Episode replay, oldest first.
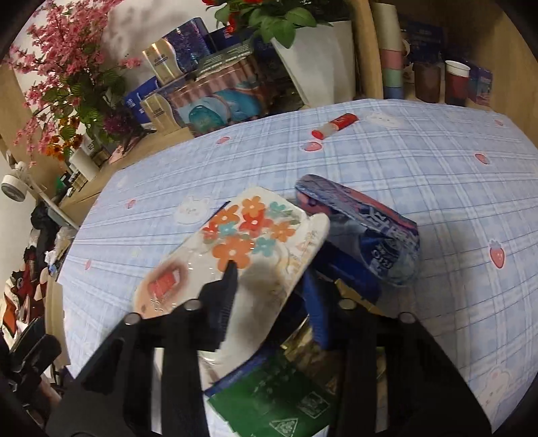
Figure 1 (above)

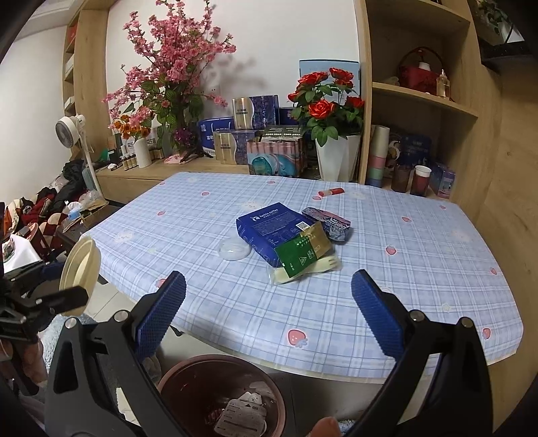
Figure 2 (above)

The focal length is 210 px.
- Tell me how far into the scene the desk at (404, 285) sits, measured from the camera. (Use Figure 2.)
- Approx. 30 centimetres
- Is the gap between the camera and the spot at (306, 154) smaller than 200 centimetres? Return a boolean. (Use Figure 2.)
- True
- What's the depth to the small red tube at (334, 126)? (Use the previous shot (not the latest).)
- Approx. 28 centimetres
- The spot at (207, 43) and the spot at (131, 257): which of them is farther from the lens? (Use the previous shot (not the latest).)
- The spot at (207, 43)
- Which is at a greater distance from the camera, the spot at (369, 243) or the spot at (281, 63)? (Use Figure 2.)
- The spot at (281, 63)
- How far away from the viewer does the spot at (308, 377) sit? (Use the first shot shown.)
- Approx. 8 centimetres
